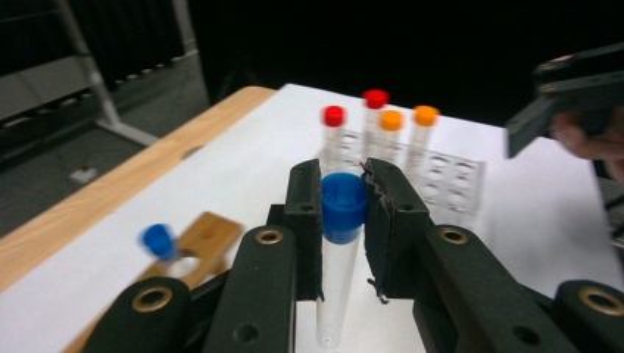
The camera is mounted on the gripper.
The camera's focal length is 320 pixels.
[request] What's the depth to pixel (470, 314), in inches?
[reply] Seen from the camera, pixel (470, 314) lies at a depth of 2.0 in.
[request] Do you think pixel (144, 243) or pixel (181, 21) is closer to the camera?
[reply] In the comparison between pixel (144, 243) and pixel (181, 21), the closer to the camera is pixel (144, 243).
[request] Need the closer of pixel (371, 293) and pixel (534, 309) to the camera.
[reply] In the comparison between pixel (371, 293) and pixel (534, 309), the closer to the camera is pixel (534, 309).
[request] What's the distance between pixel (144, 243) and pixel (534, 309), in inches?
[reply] As the crow flies, pixel (144, 243) to pixel (534, 309) is 7.0 in.
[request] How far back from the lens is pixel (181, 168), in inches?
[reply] From the lens, pixel (181, 168) is about 16.7 in away.
